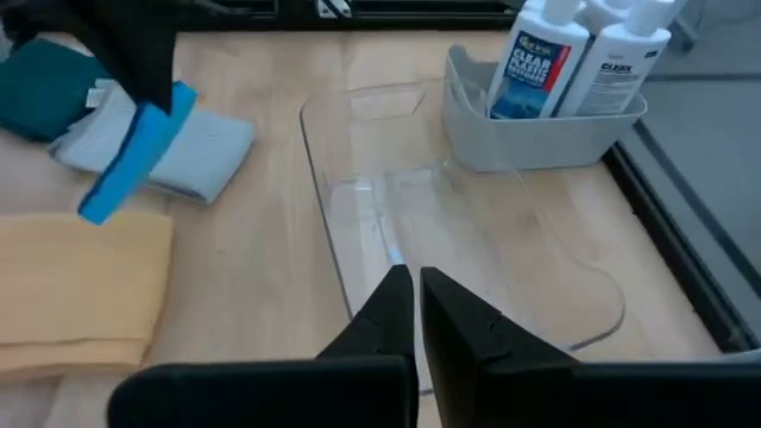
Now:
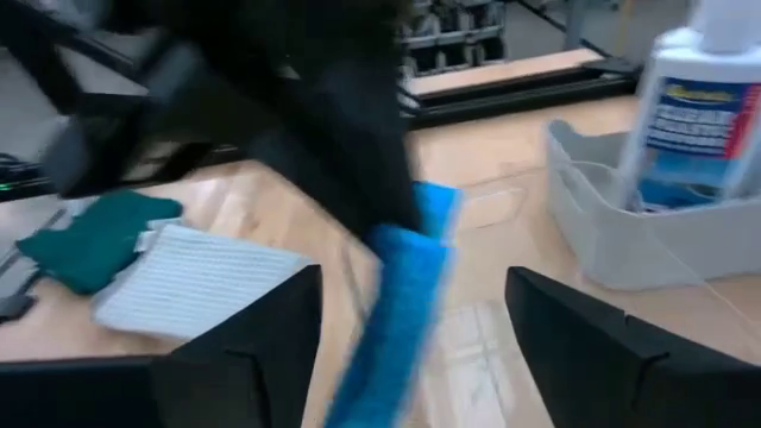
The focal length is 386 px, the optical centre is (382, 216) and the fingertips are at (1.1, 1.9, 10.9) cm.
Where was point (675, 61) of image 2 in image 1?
[528, 21]
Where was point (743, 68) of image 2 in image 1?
[562, 35]
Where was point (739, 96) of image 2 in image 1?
[555, 52]
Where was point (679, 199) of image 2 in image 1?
[517, 114]
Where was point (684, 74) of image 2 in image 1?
[531, 31]
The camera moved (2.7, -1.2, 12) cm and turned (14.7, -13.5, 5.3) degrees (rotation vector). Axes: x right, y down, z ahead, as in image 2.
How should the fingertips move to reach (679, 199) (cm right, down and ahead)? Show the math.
Same point in image 1: (517, 114)
Lens distortion: too large to triangulate
Estimated depth ≈ 25.8 cm
Right of the camera ≈ 20.1 cm
Down from the camera ≈ -1.2 cm
Offset = (right, down, depth) − fingertips = (20.1, -1.2, 25.8) − (1.1, 1.9, 10.9) = (19.0, -3.1, 14.9) cm
Would closing now pinch that exact spot? no
